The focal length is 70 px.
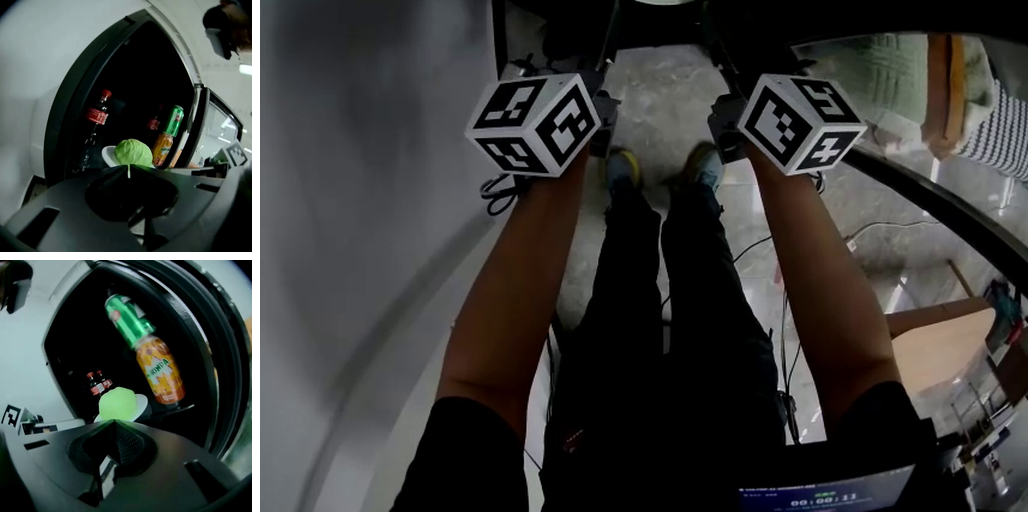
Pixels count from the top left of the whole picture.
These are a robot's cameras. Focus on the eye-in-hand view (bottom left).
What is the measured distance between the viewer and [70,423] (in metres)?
0.122

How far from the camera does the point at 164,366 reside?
11.8cm

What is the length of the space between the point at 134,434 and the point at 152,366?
0.107m

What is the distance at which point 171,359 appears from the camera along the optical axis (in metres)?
0.115

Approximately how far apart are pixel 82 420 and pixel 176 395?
201 mm

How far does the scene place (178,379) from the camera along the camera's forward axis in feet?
0.397

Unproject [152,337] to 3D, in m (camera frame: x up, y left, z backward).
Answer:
(0.083, -0.048, -0.113)

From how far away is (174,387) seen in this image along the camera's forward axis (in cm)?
12.4

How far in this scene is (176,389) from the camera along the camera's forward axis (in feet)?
0.407

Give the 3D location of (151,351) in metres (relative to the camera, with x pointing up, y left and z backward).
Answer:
(0.058, -0.044, -0.118)

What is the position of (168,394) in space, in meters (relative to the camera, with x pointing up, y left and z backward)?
(-0.015, -0.079, -0.130)

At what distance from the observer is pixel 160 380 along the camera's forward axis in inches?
5.03

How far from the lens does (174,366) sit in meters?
0.117

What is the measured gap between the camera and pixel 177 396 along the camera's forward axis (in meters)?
0.126

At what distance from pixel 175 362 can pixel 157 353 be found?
0.121ft

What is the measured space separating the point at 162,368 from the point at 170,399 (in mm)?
61
